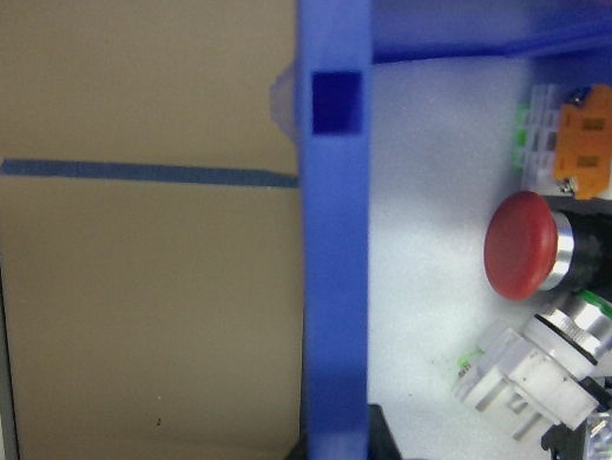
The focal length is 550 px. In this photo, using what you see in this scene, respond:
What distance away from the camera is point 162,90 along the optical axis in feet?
1.01

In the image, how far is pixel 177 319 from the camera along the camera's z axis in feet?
1.10

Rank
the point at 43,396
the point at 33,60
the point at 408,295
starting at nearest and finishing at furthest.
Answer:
the point at 408,295 < the point at 33,60 < the point at 43,396

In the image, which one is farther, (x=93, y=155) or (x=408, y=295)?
(x=93, y=155)

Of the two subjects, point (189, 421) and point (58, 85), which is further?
point (189, 421)

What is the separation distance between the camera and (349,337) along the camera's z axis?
106mm

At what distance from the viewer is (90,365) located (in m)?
0.34

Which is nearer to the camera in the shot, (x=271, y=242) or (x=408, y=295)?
(x=408, y=295)

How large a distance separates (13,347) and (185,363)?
0.11m

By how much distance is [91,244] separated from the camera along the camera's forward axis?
0.33 metres

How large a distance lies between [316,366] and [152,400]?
274 millimetres

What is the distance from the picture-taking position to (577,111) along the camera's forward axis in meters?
0.21

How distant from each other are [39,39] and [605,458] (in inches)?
13.87

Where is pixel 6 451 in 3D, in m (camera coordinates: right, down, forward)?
(-0.194, 0.143, 0.348)

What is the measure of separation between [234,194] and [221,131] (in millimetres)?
37

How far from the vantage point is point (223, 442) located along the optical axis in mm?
353

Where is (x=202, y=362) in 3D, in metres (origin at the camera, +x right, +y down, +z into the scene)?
(-0.065, 0.084, 0.342)

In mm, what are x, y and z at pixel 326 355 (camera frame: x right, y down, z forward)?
(4, 25, 106)

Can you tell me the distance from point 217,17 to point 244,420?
244 millimetres

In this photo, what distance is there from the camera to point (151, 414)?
350 mm

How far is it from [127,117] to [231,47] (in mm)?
71

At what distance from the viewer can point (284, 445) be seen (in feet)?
1.16

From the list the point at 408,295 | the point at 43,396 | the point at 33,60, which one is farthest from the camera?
the point at 43,396
